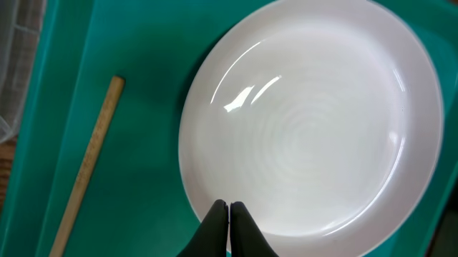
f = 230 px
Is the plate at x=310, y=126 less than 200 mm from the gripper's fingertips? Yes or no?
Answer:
Yes.
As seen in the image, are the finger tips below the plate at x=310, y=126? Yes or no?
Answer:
Yes.
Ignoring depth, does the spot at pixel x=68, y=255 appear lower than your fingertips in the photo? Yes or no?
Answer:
Yes.
